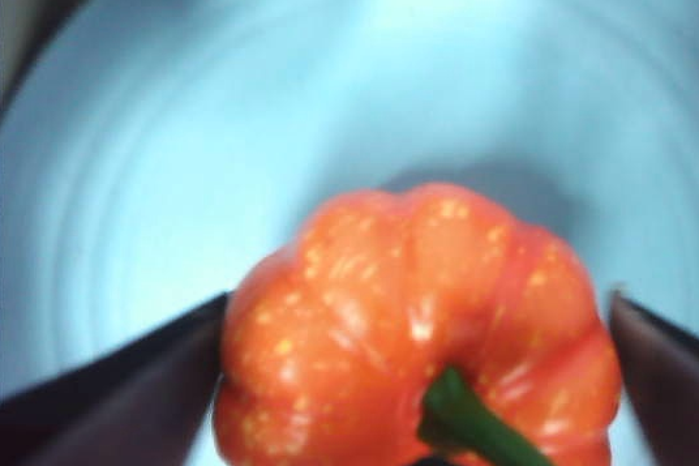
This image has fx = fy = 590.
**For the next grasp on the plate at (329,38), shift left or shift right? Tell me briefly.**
Looks like left.

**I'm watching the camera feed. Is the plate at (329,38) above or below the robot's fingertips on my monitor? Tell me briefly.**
The plate at (329,38) appears above the robot's fingertips in the frame.

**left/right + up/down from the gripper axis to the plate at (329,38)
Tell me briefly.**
It's 1.0 inches left and 2.1 inches up.

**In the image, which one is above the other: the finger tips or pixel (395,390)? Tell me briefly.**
The finger tips appear above pixel (395,390) in the image.

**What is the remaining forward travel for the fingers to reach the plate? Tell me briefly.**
About 1.9 inches.

